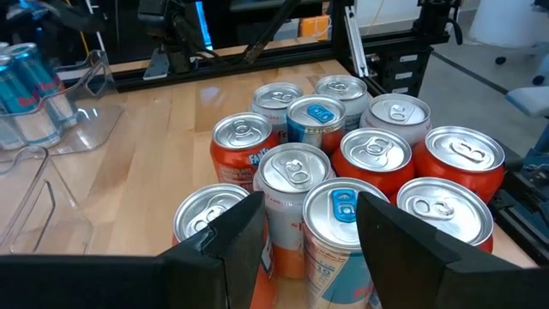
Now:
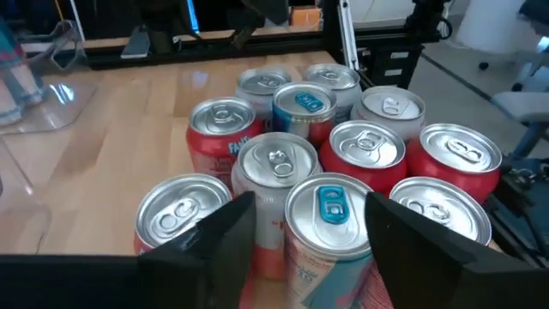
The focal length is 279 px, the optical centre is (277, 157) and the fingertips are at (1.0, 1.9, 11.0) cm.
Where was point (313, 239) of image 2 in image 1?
[329, 236]
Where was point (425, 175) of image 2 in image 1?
[431, 175]
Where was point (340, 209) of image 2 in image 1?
[352, 209]
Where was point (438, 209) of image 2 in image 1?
[443, 206]
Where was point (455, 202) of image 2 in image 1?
[460, 200]
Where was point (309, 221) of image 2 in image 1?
[325, 221]
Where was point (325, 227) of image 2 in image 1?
[339, 226]
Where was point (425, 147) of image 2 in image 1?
[430, 149]
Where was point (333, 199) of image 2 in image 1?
[345, 201]
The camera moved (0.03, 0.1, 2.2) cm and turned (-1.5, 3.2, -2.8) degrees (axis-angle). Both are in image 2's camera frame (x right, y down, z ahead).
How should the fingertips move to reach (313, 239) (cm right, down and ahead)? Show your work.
Same point in image 1: (329, 236)
Lens distortion: small
With the camera's turn undone = (329, 236) rotated by (1.5, -3.2, 2.8) degrees = (309, 230)
Shift in y = 230 - 239 = -9 px, too small to triangulate
Depth by eye ≈ 13.3 cm
Right of the camera = (x - centre x) · depth / focal length = (313 - 277) · 13.3 / 279 = 1.7 cm
Down from the camera = (y - centre y) · depth / focal length = (239 - 157) · 13.3 / 279 = 3.9 cm
From the fingertips = (right, down, depth) - fingertips = (1.7, 3.9, 13.3) - (1.0, 1.9, 11.0) = (0.7, 2.0, 2.3) cm
Would closing now pinch that exact spot? no
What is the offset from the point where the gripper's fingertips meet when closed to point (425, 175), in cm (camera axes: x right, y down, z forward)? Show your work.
Same point in image 1: (431, 175)
Lens distortion: small
With the camera's turn undone = (431, 175) rotated by (1.5, -3.2, 2.8) degrees = (410, 174)
Shift in x = 410 - 425 = -15 px
Pixels from centre = 410 - 277 = 133 px
Depth = (focal length · move right - pixels from centre · move ahead) / shift = (279 · 0.03 - 133 · 2.2) / (-15) = (8.37 - 292.6) / (-15) = -284.23 / (-15) = 18.9 cm
Right of the camera = (x - centre x) · depth / focal length = (425 - 277) · 18.9 / 279 = 10.0 cm
Down from the camera = (y - centre y) · depth / focal length = (175 - 157) · 18.9 / 279 = 1.2 cm
From the fingertips = (right, down, depth) - fingertips = (10.0, 1.2, 18.9) - (1.0, 1.9, 11.0) = (9.0, -0.7, 7.9) cm
Would closing now pinch that exact spot? no
